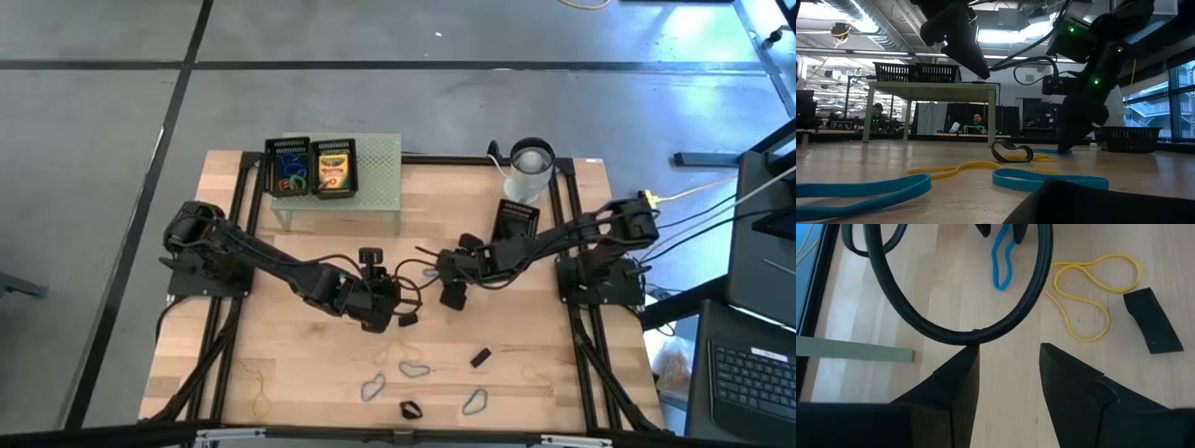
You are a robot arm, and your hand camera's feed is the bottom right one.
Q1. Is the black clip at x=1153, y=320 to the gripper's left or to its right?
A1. right

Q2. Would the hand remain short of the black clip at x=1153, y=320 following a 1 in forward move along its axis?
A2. Yes

